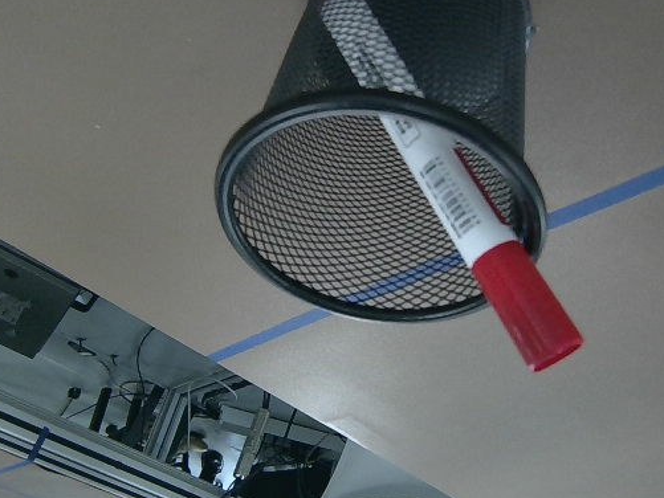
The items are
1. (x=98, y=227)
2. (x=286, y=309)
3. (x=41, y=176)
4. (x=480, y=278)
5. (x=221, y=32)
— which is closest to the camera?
(x=480, y=278)

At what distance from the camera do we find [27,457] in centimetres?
103.1

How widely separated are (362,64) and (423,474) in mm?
548

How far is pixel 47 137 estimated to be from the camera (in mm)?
342

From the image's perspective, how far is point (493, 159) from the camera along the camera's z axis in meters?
0.147

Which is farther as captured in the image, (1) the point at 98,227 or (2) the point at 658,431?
(2) the point at 658,431

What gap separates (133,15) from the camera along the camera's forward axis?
0.267m

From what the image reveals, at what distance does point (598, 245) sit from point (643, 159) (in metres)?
0.061

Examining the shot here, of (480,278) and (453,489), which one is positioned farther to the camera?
(453,489)

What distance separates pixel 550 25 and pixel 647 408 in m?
0.321

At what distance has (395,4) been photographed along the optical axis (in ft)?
0.609

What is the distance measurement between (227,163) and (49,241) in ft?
0.995

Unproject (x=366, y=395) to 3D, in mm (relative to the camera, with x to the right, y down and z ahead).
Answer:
(29, 121, 509)

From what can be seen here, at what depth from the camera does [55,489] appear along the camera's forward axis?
116.4cm

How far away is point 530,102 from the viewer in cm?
25.6

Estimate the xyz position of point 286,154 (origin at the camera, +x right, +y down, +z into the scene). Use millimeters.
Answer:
(-16, -33, 217)

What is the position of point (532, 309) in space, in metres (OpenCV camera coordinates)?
(0.047, 0.014, 0.143)

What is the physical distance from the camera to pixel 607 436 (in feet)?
1.570

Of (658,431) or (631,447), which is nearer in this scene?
(658,431)

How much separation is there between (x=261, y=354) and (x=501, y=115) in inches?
13.95

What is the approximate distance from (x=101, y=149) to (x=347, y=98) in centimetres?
23.6

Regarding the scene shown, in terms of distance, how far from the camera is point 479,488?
62.7 cm

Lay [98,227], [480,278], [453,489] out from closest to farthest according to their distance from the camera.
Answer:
[480,278] → [98,227] → [453,489]
